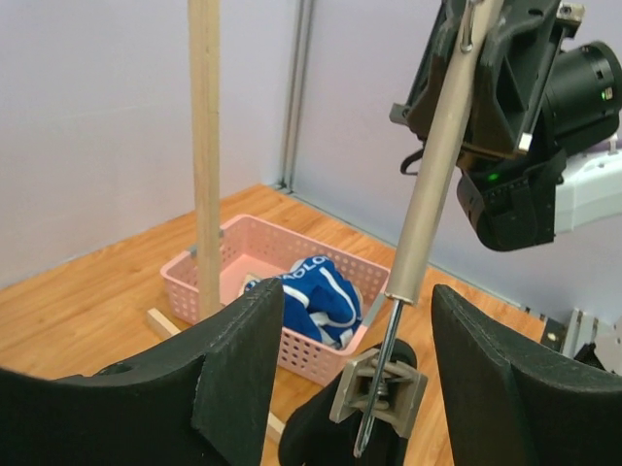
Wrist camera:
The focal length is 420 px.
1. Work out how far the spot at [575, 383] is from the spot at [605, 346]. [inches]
roughly 20.2 inches
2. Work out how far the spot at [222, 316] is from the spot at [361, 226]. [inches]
roughly 36.6 inches
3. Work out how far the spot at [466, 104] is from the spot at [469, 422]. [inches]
roughly 4.2 inches
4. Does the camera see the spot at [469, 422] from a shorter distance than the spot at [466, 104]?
yes
